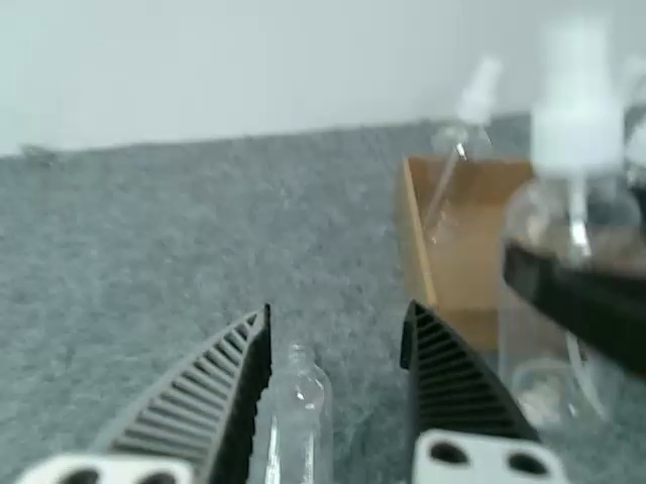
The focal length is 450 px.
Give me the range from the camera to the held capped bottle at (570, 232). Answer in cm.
Estimated at 14.2 centimeters.
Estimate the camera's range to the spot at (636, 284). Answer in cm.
11.8 centimeters or so.
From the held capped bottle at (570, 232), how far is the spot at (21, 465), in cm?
Close to 29.2 centimeters.
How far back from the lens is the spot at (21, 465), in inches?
Estimated at 9.8 inches.
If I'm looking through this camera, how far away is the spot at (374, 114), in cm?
The depth is 53.2 centimeters.
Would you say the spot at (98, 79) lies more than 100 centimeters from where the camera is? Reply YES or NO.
NO.
